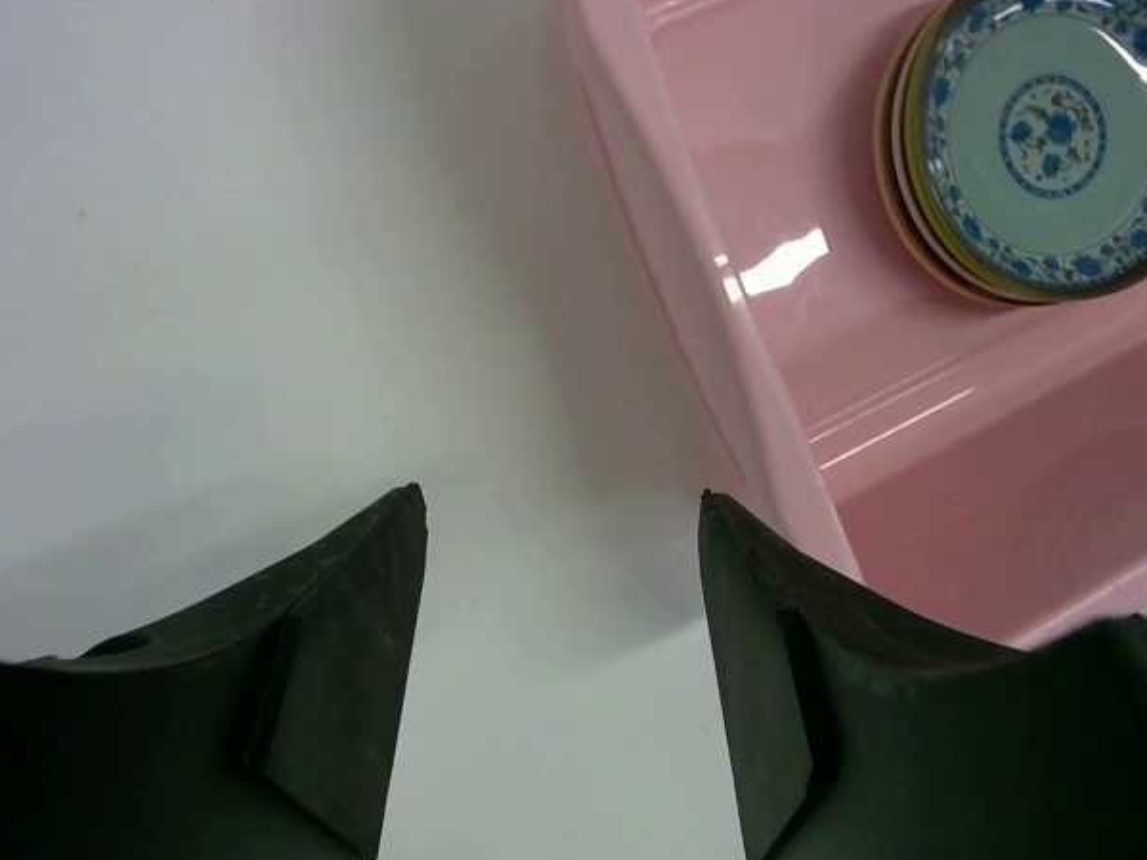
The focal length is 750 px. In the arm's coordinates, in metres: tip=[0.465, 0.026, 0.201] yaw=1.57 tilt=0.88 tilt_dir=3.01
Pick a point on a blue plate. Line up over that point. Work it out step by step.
Blue plate: pixel (1058, 90)
Spot straight below the gripper: (519, 458)
Error right in the image ≈ 0.238 m
Error up in the image ≈ 0.161 m
Image right, in the arm's axes = (cos(yaw), sin(yaw)) = (cos(1.57), sin(1.57)) = (0.001, 1.000)
Image up, in the arm's axes = (-sin(yaw), cos(yaw)) = (-1.000, 0.001)
Move = error right × image right + error up × image up = 0.238 × (0.001, 1.000) + 0.161 × (-1.000, 0.001) = (-0.161, 0.238) m
Target = tip + move = (0.465, 0.026) + (-0.161, 0.238) = (0.304, 0.264) m
Length of the move = √((-0.161)² + 0.238²) = 0.287 m
Lined up already (within 0.02 m)? 0.287 ≥ 0.02, so no
